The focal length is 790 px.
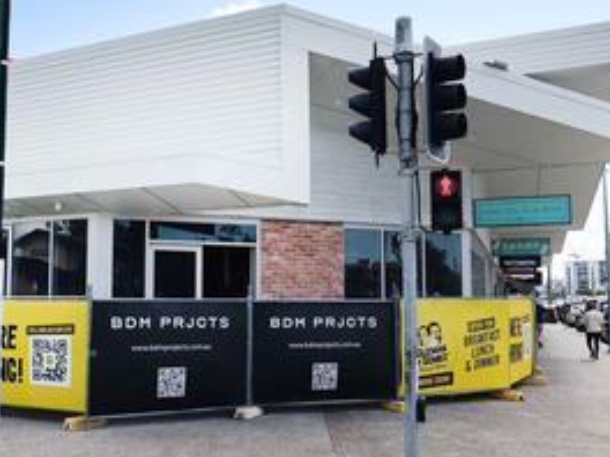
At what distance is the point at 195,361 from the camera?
11297 millimetres

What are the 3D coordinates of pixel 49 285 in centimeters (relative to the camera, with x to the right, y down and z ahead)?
(-446, 99, 1342)

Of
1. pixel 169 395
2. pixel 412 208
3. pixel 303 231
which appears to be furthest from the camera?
pixel 303 231

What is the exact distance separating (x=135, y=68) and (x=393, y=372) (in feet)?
22.3

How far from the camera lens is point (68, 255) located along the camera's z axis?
13.4 meters

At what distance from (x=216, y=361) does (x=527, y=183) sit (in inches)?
553

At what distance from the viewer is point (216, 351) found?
11.4 meters

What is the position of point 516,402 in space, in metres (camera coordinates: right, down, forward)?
(3.50, 2.90, 13.81)

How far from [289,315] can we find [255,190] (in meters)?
1.95

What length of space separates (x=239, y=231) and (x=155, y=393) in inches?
169

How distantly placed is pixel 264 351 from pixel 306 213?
4201 mm

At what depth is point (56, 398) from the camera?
10919mm

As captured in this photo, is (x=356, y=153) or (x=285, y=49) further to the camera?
(x=356, y=153)

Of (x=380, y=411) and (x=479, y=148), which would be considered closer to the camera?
(x=380, y=411)

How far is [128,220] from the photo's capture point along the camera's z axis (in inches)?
534

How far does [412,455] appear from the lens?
6915mm

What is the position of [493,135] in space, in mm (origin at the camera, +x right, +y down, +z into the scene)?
(3769, -1917, 16232)

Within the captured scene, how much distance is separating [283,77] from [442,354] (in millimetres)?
5256

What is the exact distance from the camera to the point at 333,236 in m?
15.8

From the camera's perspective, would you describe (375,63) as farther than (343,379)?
No

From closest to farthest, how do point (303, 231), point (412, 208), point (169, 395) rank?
point (412, 208)
point (169, 395)
point (303, 231)

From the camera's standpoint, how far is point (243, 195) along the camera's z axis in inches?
481

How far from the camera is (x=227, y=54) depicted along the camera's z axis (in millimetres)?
12960
